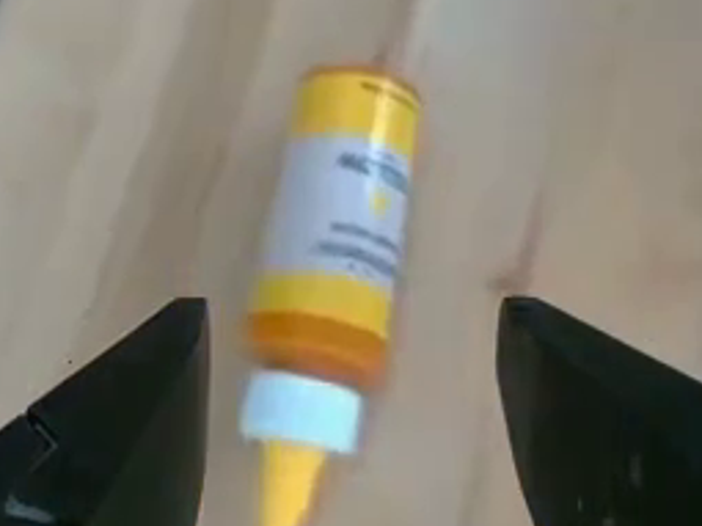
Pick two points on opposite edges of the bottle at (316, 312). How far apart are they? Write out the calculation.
True span ≈ 3.3 cm
Opposite edges: (251, 303), (390, 323)
Apparent span = √((390 − 251)² + (323 − 303)²) = 140 px
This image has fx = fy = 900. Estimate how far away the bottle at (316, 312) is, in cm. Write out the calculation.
Distance = focal length × true span / apparent span = 900 × 3.3 / 140 = 21.2 cm
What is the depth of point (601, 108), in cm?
25.0
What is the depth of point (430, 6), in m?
0.27
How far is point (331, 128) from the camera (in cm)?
22.2
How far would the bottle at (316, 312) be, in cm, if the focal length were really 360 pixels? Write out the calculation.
Distance = focal length × true span / apparent span = 360 × 3.3 / 140 = 8.5 cm
